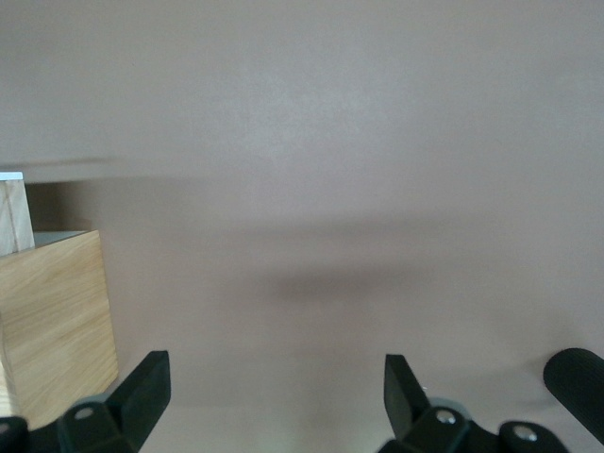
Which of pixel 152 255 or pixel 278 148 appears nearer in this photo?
pixel 278 148

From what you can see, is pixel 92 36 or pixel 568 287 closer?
pixel 92 36

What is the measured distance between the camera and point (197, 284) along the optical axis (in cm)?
59.4

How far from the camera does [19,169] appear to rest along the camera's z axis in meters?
0.567

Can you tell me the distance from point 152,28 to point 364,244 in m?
0.448

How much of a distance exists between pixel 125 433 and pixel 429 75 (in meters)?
0.553

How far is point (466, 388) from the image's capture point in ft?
2.013

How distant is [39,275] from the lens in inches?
18.01

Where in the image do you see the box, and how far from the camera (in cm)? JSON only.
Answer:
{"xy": [52, 320], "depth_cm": 47.7}

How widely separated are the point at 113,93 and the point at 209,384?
0.494 m

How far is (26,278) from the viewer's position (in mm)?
439

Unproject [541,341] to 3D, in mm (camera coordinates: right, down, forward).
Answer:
(389, 186, 594)

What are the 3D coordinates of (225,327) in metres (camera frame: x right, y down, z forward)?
(-0.132, 0.165, 0.606)

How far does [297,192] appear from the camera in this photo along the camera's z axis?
1.841ft

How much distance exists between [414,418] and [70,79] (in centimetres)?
63.9

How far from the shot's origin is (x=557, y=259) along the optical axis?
1.864 ft

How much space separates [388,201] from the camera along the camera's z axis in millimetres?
559
